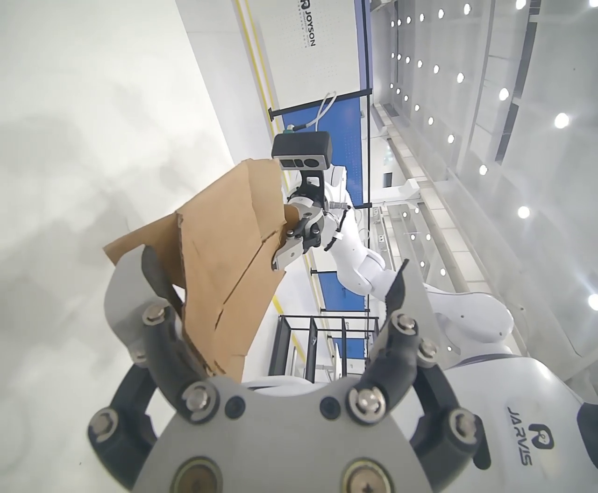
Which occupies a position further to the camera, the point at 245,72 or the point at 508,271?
the point at 508,271

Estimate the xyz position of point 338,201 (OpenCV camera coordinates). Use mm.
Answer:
(87, -81, 373)

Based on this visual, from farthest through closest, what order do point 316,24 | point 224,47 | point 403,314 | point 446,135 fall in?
point 446,135 > point 316,24 > point 224,47 > point 403,314

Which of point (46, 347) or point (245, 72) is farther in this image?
point (245, 72)

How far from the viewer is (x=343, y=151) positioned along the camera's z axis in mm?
2890

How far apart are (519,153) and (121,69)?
199.38 inches

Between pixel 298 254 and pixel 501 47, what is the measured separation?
5439 millimetres

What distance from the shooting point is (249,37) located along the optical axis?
2.18 metres

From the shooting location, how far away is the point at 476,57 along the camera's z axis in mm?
3564

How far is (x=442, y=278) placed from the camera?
16.324 feet

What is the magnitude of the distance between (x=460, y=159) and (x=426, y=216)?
1.45m

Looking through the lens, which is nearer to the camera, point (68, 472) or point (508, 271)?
point (68, 472)

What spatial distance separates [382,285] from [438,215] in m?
5.67

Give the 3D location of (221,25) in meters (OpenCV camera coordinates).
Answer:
(-0.530, -1.852, 1.717)

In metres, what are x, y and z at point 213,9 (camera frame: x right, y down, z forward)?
(-0.569, -1.898, 1.612)

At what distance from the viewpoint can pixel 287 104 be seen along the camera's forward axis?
263.9 cm

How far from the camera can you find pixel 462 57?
3863 millimetres

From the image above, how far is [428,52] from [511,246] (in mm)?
4574

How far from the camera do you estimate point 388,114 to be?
19.965 feet

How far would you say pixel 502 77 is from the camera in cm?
320.7

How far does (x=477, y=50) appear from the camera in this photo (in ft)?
11.53

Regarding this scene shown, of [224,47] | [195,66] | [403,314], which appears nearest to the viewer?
[403,314]

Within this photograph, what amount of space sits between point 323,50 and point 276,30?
51.4 cm
